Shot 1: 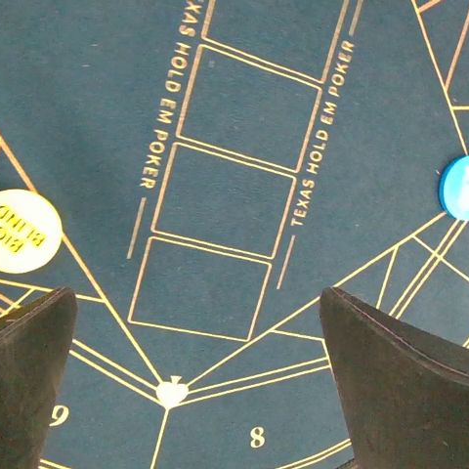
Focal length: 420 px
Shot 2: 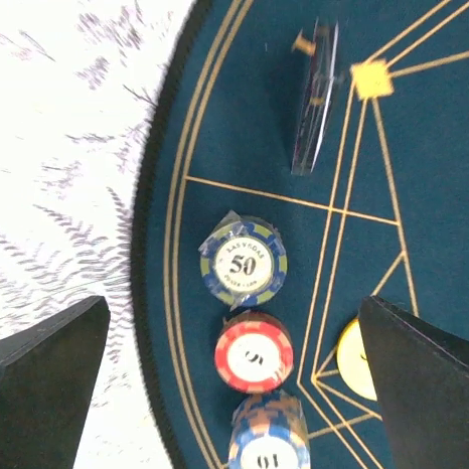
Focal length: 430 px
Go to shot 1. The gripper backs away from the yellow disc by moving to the right.
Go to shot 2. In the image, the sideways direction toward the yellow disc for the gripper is right.
